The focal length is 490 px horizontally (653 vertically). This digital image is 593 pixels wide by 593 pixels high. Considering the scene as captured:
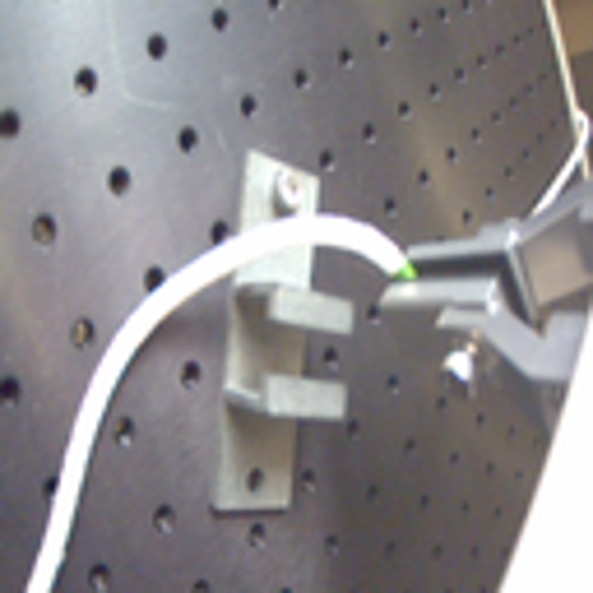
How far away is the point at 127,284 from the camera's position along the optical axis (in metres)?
0.139

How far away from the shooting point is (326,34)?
0.183 meters

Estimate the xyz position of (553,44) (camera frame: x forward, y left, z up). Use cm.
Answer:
(31.1, -18.8, 14.3)

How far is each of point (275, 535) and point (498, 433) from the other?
14.8cm

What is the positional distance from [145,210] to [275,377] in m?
0.055

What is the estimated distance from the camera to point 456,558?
0.769ft

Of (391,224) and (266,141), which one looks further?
(391,224)

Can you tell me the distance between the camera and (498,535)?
0.260 meters

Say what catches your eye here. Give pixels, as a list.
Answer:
- cable (127, 335)

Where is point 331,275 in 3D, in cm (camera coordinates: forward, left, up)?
(18.5, -1.1, 0.7)

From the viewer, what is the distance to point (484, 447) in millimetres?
247

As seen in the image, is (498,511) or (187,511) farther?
(498,511)

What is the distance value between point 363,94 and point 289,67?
37mm

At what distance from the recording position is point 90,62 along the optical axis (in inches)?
5.15

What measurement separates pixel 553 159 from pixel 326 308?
0.238m

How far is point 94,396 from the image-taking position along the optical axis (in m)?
0.127

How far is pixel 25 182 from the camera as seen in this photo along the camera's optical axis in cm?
12.1

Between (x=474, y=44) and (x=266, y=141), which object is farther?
(x=474, y=44)
